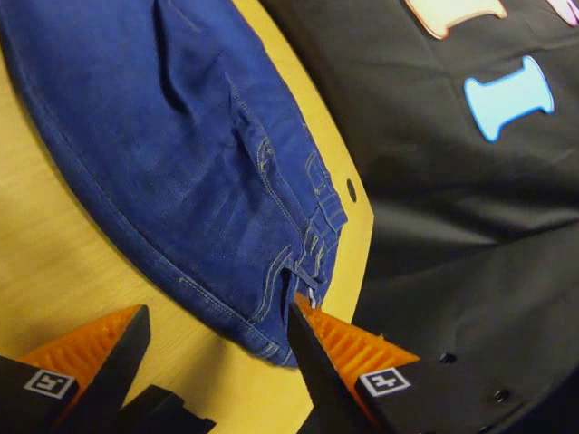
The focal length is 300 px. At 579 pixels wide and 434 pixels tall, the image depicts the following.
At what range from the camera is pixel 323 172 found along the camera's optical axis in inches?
18.45

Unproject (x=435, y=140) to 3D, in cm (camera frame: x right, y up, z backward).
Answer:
(38.8, 20.2, -65.7)

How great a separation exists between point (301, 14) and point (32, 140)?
2.281 ft

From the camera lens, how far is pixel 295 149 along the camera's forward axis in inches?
15.40

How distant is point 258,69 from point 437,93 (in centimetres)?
48.5

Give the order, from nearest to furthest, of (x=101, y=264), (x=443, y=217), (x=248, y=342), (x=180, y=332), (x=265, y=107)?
(x=101, y=264) → (x=180, y=332) → (x=248, y=342) → (x=265, y=107) → (x=443, y=217)

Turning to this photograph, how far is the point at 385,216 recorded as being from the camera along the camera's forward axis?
2.731 feet

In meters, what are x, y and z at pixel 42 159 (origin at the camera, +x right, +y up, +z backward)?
(-0.126, 0.031, -0.106)

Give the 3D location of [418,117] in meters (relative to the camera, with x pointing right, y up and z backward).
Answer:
(0.334, 0.260, -0.631)

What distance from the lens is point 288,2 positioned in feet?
1.727

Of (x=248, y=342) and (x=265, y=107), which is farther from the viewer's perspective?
(x=265, y=107)

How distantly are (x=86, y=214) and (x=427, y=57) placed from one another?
74.0 cm

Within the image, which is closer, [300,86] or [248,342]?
[248,342]

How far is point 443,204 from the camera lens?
0.761m

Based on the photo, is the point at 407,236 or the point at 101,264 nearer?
the point at 101,264

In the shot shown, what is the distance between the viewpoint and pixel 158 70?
0.614 feet

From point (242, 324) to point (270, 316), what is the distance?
0.114 feet

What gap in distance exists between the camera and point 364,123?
0.680 meters

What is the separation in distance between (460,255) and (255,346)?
2.705 feet

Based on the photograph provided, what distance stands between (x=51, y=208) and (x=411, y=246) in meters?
0.914

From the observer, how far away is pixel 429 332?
2.327ft

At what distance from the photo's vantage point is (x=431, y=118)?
62.4 cm

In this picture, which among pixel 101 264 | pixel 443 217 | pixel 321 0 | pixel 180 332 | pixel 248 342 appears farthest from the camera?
pixel 443 217
